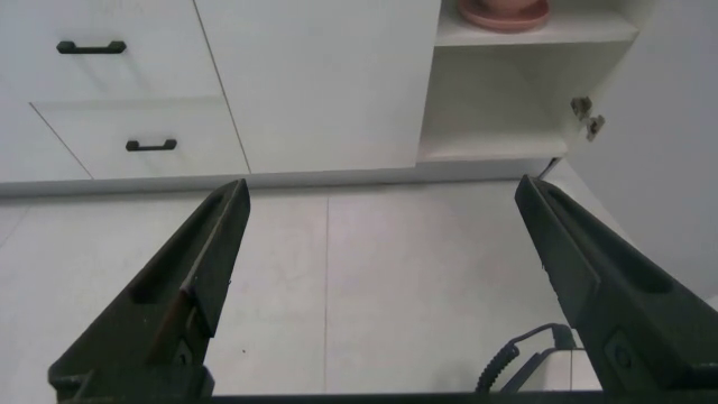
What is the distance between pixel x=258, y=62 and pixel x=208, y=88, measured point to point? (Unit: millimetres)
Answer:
about 114 millimetres
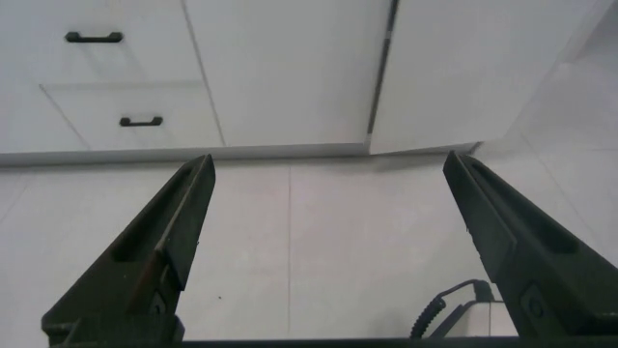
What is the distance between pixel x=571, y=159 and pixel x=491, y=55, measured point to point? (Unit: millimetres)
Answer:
about 631 millimetres
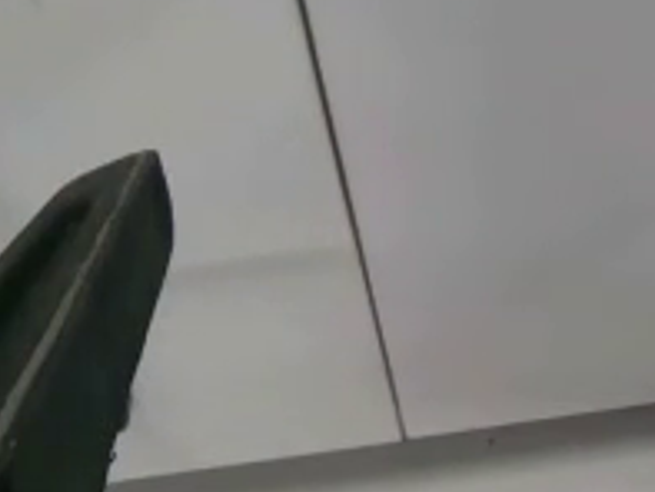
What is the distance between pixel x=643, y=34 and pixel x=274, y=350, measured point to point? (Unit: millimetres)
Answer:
about 258 millimetres
